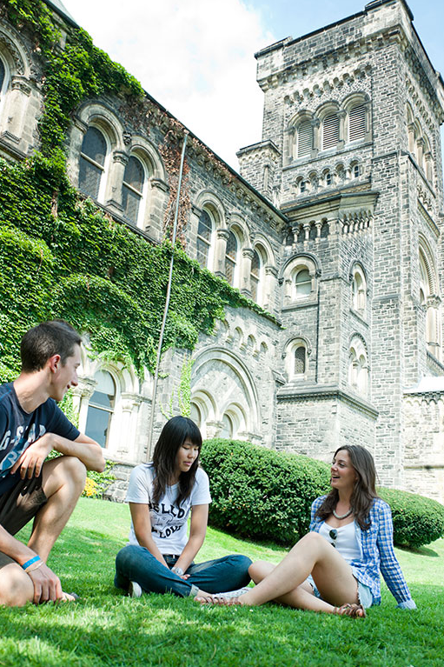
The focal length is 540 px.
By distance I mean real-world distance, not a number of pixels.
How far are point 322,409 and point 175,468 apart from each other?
1666cm

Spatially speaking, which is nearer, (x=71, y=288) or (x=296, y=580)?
(x=296, y=580)

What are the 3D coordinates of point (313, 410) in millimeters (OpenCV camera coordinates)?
(3417, 2932, 20249)

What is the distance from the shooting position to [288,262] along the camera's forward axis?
22.9 meters

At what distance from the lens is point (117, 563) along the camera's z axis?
3.76 m

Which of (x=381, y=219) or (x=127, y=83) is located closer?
(x=127, y=83)

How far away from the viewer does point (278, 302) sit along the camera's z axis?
67.7ft

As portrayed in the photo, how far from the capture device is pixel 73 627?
2.51m

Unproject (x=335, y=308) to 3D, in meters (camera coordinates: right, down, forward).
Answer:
(4.47, -0.96, 21.60)

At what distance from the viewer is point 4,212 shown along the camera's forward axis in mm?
11371

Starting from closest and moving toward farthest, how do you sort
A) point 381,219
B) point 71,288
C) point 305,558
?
point 305,558 < point 71,288 < point 381,219

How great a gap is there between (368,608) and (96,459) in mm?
2457

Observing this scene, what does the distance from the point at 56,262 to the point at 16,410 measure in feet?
31.1

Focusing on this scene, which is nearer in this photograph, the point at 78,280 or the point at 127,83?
the point at 78,280

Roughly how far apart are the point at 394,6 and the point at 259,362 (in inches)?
828

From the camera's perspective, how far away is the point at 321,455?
19.2m

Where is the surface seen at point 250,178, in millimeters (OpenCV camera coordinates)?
(1383, -7601, 27270)

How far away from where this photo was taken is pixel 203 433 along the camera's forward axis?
16.3m

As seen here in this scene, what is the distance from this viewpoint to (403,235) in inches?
1018

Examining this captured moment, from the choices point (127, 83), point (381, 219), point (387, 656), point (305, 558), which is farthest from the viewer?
point (381, 219)

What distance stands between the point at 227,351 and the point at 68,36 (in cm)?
960

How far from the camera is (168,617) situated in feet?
9.59

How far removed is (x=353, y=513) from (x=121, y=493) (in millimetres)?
9725
